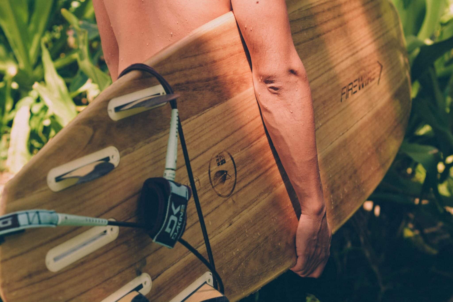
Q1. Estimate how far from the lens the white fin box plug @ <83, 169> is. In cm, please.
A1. ~92.5 cm

